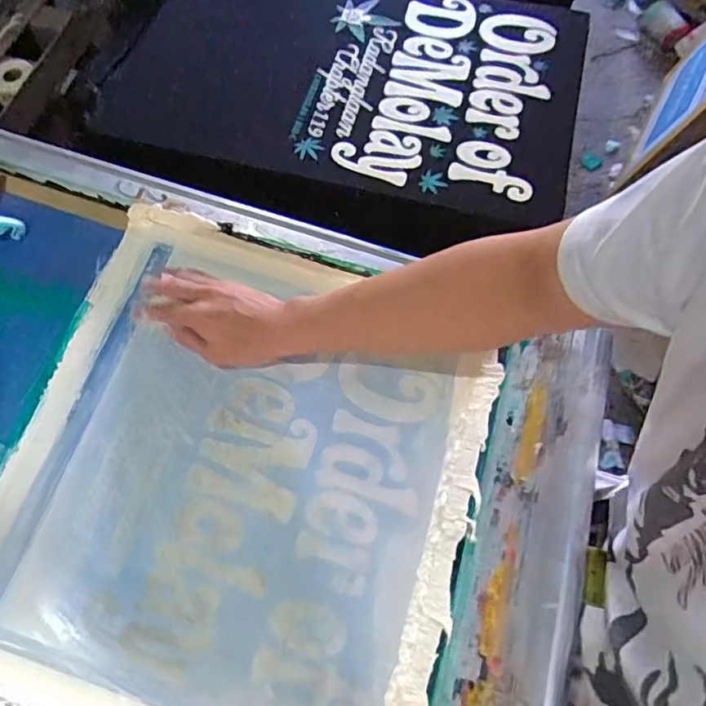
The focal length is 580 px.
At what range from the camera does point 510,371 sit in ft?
1.913

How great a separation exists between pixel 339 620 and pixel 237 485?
146 mm

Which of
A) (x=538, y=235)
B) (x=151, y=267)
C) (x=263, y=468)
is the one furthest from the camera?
(x=151, y=267)

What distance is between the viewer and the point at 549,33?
85.7 centimetres

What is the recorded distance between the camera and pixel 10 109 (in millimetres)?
777

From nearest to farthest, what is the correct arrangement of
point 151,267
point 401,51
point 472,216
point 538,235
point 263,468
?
point 538,235 → point 263,468 → point 151,267 → point 472,216 → point 401,51

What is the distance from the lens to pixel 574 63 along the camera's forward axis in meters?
0.842

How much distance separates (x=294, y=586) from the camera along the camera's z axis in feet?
1.636

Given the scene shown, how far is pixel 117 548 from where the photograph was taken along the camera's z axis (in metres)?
0.483

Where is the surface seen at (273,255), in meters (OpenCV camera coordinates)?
(-0.088, -0.107, 0.623)

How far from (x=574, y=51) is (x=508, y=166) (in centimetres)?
26.3

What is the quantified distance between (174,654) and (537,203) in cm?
62.6

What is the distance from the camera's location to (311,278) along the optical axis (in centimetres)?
62.7

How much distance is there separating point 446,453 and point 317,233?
26.9 cm

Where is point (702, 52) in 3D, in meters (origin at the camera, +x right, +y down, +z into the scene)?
(1.023, -0.885, 1.776)

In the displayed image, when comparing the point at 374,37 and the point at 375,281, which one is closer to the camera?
the point at 375,281

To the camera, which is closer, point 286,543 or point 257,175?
point 286,543

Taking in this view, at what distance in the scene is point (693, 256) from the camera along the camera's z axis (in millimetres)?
295

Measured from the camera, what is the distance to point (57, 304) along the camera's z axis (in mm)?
585

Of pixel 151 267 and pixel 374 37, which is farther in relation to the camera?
pixel 374 37

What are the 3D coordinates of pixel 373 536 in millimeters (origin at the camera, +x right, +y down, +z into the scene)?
(18, 168, 530)

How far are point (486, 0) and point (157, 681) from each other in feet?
3.150

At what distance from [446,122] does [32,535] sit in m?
0.683
